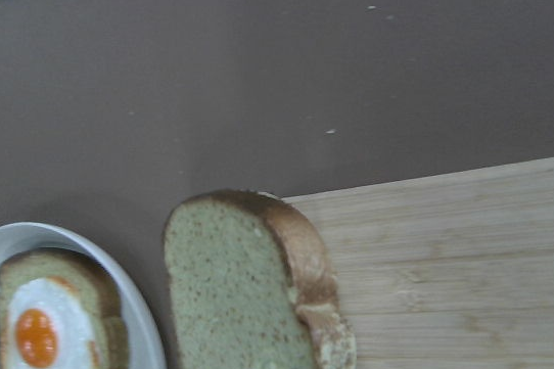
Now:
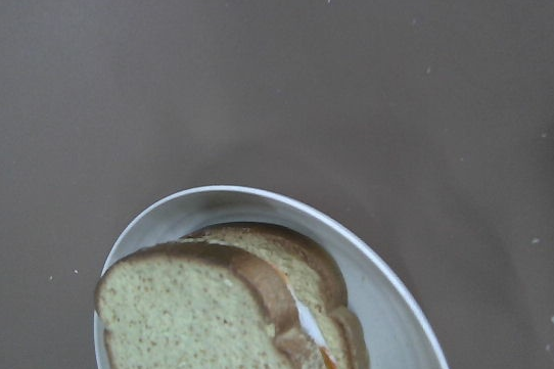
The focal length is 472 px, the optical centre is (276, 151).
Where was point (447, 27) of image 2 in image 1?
[194, 145]
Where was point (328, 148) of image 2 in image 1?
[122, 207]
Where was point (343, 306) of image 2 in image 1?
[116, 316]
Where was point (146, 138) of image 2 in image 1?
[8, 176]
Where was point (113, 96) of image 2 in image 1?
out of view
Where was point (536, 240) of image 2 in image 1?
hidden
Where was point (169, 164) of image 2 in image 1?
[21, 198]
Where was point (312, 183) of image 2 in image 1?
[110, 229]
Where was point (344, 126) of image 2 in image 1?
[133, 195]
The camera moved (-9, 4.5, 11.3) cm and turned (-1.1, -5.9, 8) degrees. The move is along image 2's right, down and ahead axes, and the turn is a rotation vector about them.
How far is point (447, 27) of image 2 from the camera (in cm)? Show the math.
Same point in image 1: (194, 145)
Lens distortion: small
Without the rotation = (194, 145) rotated by (1.1, 5.9, -8) degrees = (243, 144)
Parallax in x = 243 - 447 = -204 px
Pixels from centre = 243 - 276 = -33 px
Depth = (focal length * move right - pixels from centre * move ahead) / parallax = (472 * (-9) - (-33) * 11.3) / (-204) = (-4248 - (-372.9)) / (-204) = -3875.1 / (-204) = 19.0 cm
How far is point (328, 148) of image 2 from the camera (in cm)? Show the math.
Same point in image 1: (122, 207)
Lens distortion: small
Without the rotation = (122, 207) rotated by (1.1, 5.9, -8) degrees = (183, 213)
Parallax in x = 183 - 328 = -145 px
Pixels from centre = 183 - 276 = -93 px
Depth = (focal length * move right - pixels from centre * move ahead) / parallax = (472 * (-9) - (-93) * 11.3) / (-145) = (-4248 - (-1050.9)) / (-145) = -3197.1 / (-145) = 22.0 cm
